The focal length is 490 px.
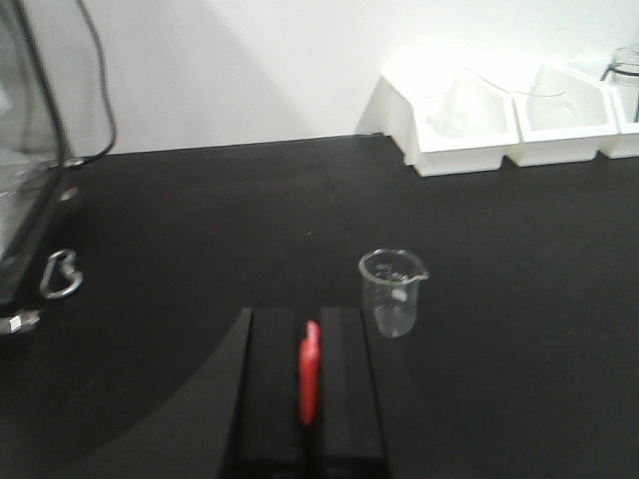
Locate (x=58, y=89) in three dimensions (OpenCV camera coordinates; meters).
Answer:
(-0.423, -0.217, 0.840)

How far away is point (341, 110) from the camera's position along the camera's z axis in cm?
93.2

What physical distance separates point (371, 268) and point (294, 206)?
257mm

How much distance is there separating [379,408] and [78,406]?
0.427m

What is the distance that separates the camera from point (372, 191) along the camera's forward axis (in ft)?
2.473

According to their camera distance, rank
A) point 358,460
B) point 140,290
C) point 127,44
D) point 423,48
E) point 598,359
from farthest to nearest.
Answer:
point 423,48 > point 127,44 > point 140,290 > point 598,359 > point 358,460

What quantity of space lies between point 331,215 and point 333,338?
597 mm

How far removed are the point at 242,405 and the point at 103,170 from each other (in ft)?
2.798

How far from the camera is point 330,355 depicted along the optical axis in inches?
3.76

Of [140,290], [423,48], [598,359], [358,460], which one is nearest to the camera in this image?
[358,460]

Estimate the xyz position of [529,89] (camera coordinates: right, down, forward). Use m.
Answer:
(0.423, -0.244, 0.947)

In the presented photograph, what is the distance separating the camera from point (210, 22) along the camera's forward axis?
0.822m

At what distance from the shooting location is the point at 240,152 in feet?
2.952

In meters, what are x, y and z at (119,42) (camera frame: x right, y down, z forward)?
(-0.311, -0.289, 0.818)

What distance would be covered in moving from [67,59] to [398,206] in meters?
0.592

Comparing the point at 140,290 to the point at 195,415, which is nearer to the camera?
the point at 195,415

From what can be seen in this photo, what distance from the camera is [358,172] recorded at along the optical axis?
811 millimetres

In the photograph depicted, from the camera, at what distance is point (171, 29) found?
0.819 metres

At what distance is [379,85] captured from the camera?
917 millimetres

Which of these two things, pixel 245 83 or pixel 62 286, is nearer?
pixel 62 286

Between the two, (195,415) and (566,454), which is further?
(566,454)

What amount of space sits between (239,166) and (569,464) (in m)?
0.634

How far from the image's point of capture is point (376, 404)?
0.083m
